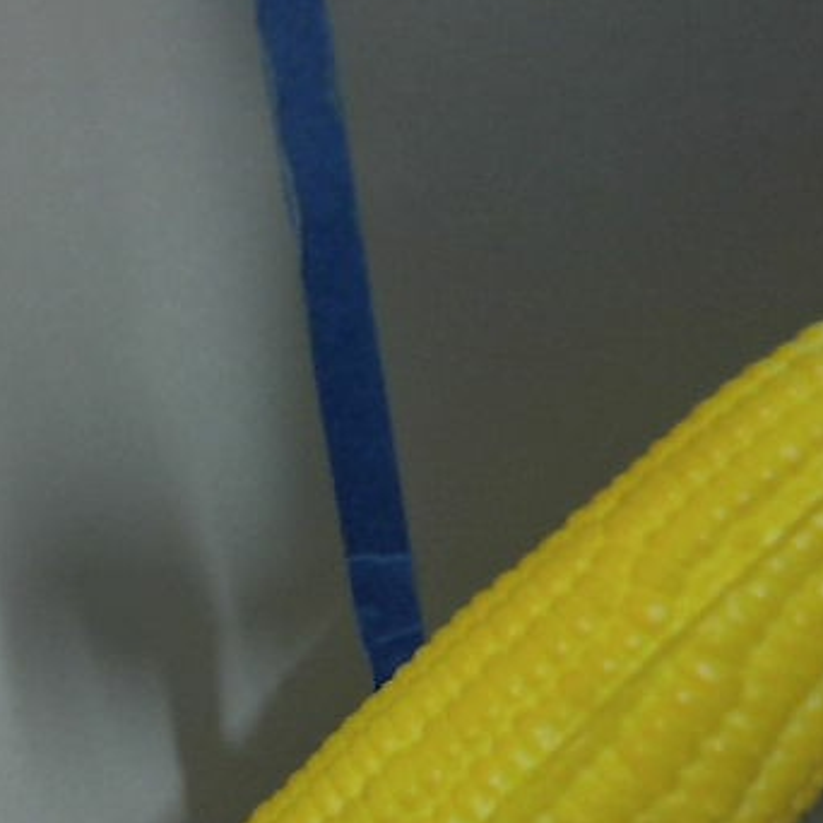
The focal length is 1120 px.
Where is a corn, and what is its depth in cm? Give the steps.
Location: (537, 812)
Edge pixels: (551, 539), (812, 799)
Size in the image = sqrt((812 - 551)^2 + (799 - 539)^2) = 368 px
True size ≈ 4.6 cm
Depth = focal length * true size / size in the image = 1120 * 4.6 / 368 = 14.0 cm
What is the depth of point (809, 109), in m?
0.16
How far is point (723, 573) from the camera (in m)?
0.13
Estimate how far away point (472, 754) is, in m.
0.14
